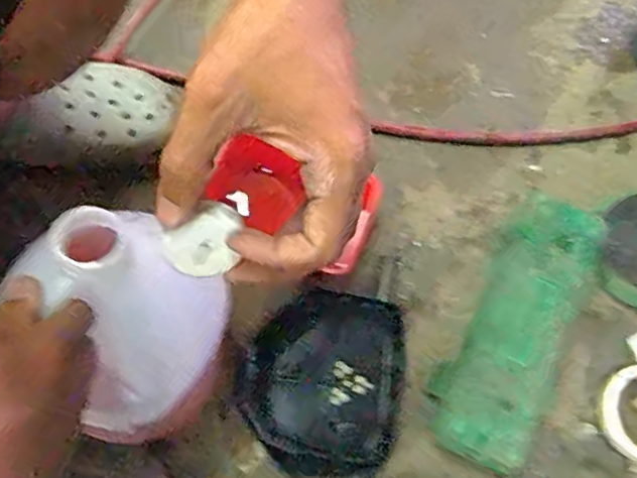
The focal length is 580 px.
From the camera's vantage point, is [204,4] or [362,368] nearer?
[362,368]

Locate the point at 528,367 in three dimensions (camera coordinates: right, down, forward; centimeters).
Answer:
(20.5, 12.6, 55.4)

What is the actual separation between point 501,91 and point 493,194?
0.491 feet

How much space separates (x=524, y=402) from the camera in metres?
0.531

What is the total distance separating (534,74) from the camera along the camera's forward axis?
73.4 centimetres

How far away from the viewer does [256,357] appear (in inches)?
22.90

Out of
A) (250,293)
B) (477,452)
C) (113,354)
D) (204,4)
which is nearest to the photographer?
(113,354)

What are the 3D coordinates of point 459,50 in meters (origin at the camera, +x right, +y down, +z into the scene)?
(0.182, -0.243, 0.737)

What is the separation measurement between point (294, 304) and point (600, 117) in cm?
44.7

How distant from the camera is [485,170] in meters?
0.669

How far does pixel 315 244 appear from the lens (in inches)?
10.56

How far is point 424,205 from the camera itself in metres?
0.654

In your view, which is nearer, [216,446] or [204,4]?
[216,446]

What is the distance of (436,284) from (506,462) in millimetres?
189

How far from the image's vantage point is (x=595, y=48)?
29.21 inches

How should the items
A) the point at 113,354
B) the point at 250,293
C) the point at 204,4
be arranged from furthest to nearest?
1. the point at 204,4
2. the point at 250,293
3. the point at 113,354

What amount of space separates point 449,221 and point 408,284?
0.089m

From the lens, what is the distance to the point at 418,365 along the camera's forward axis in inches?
22.78

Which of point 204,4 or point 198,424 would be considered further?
point 204,4

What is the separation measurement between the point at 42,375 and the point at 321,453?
32.9cm

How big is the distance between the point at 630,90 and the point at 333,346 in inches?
19.78

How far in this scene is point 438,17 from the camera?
0.751 m

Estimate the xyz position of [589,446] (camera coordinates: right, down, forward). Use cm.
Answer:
(27.1, 20.7, 56.4)
